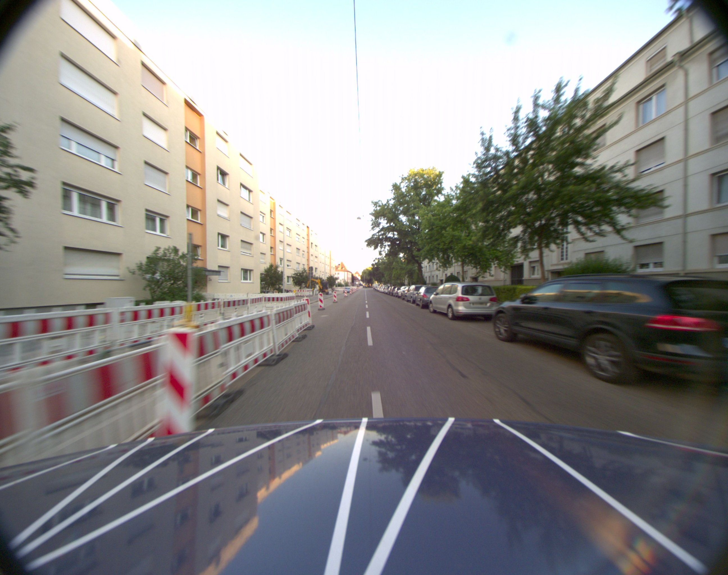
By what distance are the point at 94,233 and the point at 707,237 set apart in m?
29.9

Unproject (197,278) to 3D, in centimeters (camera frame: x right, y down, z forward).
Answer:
(-971, -69, 1478)

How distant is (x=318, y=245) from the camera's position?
64149 mm

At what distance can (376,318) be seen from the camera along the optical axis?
41.6 feet

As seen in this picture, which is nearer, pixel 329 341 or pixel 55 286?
pixel 329 341

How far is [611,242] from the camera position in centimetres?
1771

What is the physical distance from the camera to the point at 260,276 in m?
28.4

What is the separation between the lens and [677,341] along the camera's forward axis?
3.28 m

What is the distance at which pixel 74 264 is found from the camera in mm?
11459

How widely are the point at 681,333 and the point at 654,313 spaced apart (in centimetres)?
34

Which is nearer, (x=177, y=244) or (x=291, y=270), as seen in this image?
(x=177, y=244)

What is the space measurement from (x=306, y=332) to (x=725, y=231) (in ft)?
65.4

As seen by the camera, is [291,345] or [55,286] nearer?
[291,345]

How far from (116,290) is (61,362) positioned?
370 inches

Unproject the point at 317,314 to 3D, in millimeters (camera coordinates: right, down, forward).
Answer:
(-3034, 1538, 16071)

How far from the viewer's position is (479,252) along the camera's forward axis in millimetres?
22355

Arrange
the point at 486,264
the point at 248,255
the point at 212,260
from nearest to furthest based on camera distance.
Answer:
the point at 212,260
the point at 486,264
the point at 248,255

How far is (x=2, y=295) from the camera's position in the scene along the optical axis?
915 centimetres

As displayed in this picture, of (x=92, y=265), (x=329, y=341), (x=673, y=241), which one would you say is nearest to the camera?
(x=329, y=341)

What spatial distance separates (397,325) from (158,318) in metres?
7.82

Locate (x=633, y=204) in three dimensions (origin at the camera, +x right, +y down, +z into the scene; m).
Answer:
(12.04, -3.83, 11.47)

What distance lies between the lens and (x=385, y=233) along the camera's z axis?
4059 centimetres

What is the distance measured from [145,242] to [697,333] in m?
20.6
